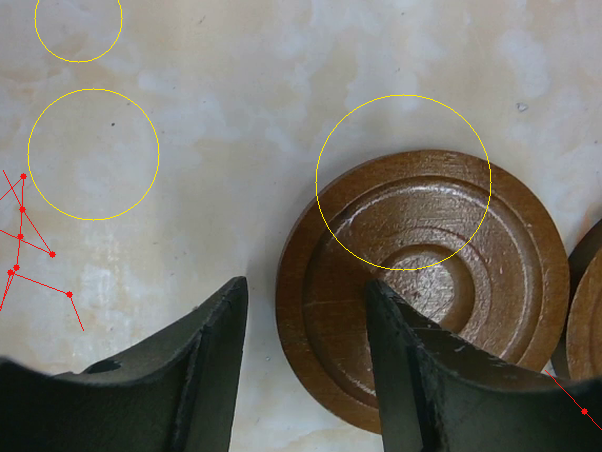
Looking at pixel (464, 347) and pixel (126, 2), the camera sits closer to pixel (464, 347).
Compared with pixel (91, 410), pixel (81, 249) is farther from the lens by 104 millimeters.
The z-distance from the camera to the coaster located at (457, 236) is 149 millimeters.
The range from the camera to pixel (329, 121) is 150 millimeters.
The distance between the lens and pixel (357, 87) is 149 millimeters.
